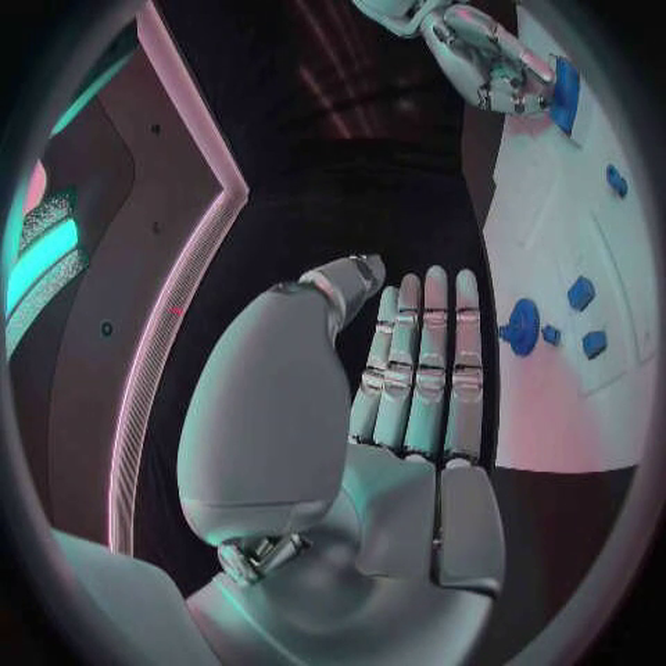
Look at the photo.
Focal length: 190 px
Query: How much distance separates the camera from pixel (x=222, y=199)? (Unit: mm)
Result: 1412
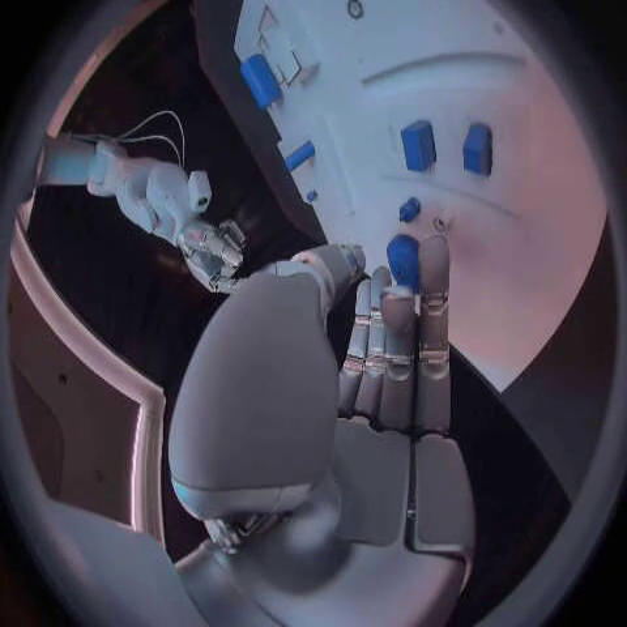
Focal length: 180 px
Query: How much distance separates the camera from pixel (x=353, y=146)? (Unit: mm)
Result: 142
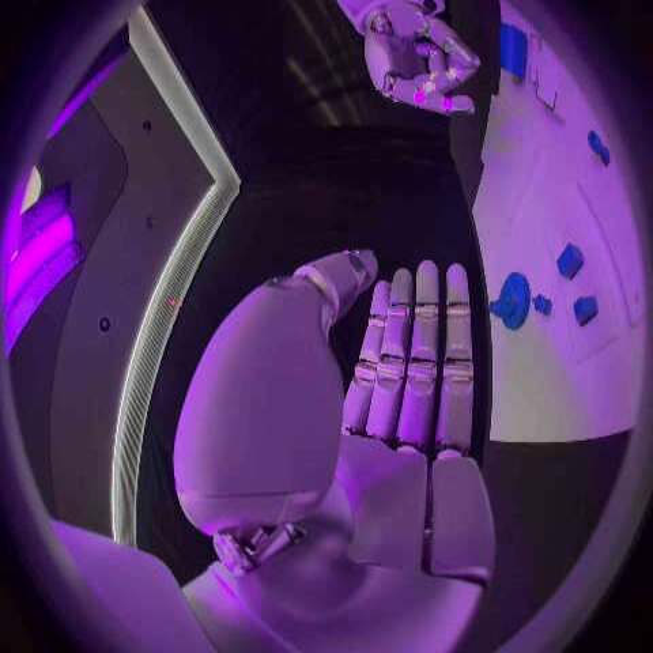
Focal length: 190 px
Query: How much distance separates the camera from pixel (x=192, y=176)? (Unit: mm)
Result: 1195
